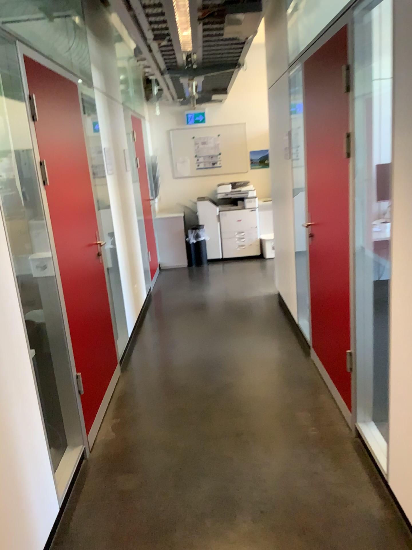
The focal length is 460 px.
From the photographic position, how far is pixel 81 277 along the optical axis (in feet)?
9.38

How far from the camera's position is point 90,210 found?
316 cm

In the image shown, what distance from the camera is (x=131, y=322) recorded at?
167 inches

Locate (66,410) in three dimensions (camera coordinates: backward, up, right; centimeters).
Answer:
(-250, -77, -76)

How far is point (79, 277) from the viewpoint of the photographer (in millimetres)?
2816

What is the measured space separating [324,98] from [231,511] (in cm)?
214

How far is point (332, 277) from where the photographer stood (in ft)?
8.62

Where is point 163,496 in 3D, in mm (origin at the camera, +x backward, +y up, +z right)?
(-2205, -1098, -203)

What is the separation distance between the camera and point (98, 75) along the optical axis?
12.5 ft

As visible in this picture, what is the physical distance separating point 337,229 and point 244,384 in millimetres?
1327

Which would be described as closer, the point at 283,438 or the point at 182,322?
the point at 283,438

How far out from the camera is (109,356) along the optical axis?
3.32m

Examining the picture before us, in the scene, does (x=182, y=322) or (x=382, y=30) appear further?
(x=182, y=322)

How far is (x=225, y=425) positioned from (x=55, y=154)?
1.84m

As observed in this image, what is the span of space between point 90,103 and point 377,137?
242 cm

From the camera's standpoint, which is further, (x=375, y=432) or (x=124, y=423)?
(x=124, y=423)

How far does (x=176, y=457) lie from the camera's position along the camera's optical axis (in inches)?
98.0

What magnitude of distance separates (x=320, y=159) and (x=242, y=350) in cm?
175

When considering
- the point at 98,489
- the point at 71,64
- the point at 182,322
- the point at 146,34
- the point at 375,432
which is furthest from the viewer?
the point at 182,322

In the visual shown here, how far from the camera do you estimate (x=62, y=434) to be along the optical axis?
2492 millimetres

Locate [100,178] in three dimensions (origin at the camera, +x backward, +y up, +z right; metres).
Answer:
(-3.53, 0.70, -0.81)

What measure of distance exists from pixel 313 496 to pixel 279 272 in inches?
105

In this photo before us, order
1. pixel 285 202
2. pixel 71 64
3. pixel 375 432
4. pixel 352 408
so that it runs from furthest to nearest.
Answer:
pixel 285 202
pixel 71 64
pixel 352 408
pixel 375 432
